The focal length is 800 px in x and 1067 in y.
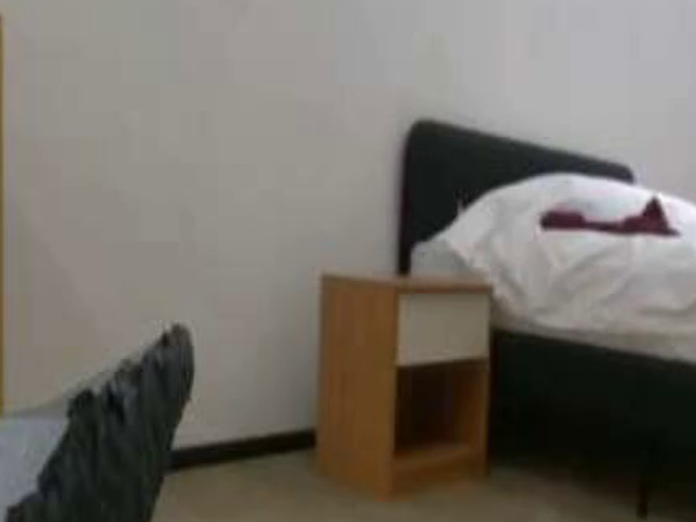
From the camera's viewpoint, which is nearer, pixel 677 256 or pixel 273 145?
pixel 677 256

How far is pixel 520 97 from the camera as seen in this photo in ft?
10.328

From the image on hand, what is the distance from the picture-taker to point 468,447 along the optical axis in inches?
90.70

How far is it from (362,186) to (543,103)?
3.181ft

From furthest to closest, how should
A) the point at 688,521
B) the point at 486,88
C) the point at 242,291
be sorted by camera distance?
the point at 486,88 > the point at 242,291 > the point at 688,521

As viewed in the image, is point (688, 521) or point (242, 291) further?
point (242, 291)

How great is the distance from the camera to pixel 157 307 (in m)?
2.263

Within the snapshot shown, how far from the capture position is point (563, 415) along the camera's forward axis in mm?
2255

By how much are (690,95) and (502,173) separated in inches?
59.60

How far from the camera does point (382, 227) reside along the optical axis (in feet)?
9.016

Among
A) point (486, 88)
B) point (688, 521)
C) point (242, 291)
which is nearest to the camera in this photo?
point (688, 521)

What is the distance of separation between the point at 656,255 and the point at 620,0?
5.755ft

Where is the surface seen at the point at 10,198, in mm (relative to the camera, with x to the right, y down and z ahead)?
(-796, -105, 2045)

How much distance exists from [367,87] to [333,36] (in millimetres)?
176

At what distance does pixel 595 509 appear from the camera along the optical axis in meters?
2.063

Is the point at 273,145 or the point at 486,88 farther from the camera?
the point at 486,88

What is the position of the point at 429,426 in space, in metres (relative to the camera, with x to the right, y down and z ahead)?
(0.243, 0.366, 2.306)

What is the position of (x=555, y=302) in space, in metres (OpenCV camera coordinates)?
(0.597, 0.090, 2.235)

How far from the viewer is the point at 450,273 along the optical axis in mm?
2495

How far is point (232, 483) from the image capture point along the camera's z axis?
2196mm

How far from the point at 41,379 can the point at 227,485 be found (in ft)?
1.634

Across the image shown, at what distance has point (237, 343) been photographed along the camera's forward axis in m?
2.417

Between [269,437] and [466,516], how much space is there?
0.736m
